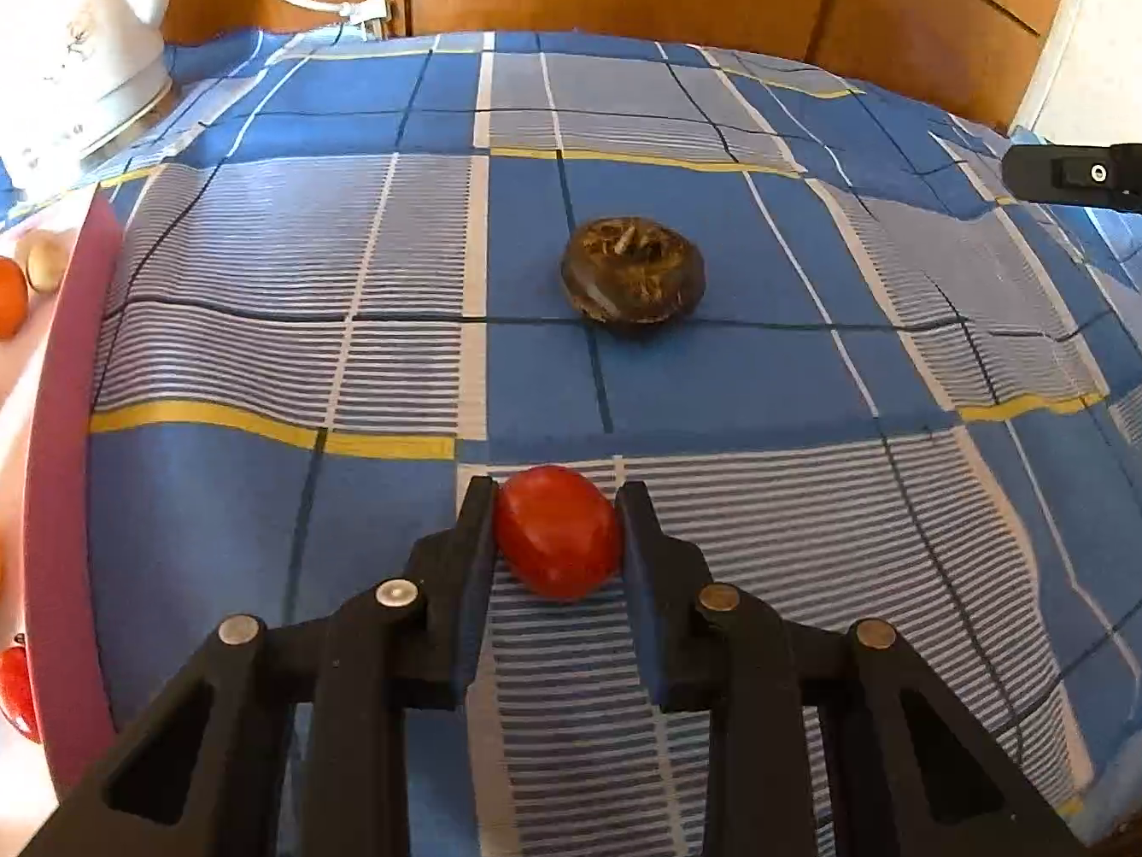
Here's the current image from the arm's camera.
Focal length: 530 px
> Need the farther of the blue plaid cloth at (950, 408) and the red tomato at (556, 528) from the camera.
The blue plaid cloth.
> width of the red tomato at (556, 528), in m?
0.030 m.
